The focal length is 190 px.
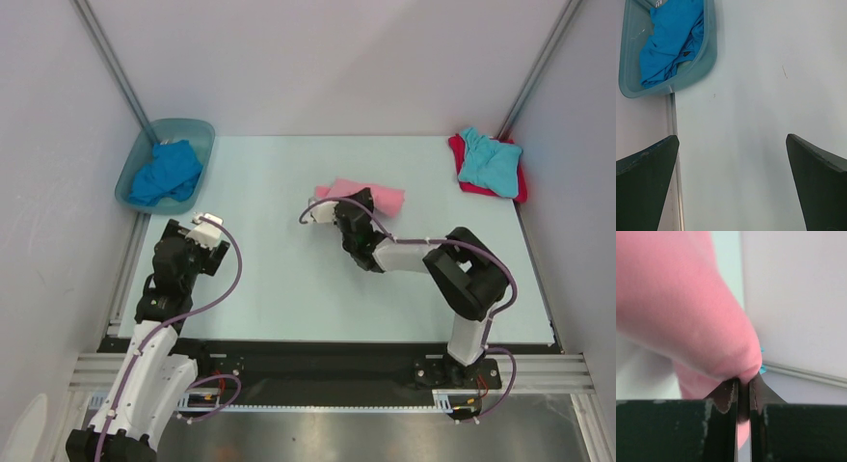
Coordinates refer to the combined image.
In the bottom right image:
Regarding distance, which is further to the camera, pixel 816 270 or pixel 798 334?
pixel 798 334

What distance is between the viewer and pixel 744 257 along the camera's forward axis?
0.445 m

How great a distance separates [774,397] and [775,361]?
1.928 ft

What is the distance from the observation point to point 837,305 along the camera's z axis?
0.440 m

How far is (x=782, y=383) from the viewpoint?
68.9cm

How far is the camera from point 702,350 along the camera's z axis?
127 mm

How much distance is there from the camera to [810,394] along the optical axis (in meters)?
0.651

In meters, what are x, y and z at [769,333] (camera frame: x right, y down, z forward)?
(0.117, -0.039, 0.582)

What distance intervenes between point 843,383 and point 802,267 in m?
0.404

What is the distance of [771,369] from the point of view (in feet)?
2.231

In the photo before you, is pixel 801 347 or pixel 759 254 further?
pixel 801 347

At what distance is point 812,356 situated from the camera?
578 mm

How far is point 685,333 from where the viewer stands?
0.411 ft

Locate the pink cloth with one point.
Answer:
(679, 303)

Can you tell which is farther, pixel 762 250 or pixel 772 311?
pixel 772 311

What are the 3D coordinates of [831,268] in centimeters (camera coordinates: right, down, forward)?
(21.0, -16.5, 39.1)

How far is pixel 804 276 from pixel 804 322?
0.420ft

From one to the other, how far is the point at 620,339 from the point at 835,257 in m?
0.407
